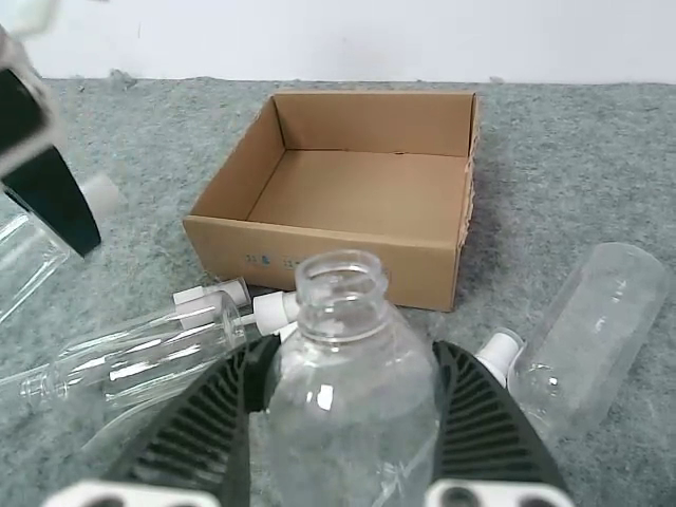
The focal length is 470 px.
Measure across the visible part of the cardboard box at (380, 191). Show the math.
Actual size: about 16.1 cm
Edges: (219, 170), (472, 204)
Apparent size = sqrt((472 - 219)^2 + (204 - 170)^2) = 255 px
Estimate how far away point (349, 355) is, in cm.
11.0
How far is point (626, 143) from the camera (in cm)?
35.4
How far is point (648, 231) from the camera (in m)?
0.292
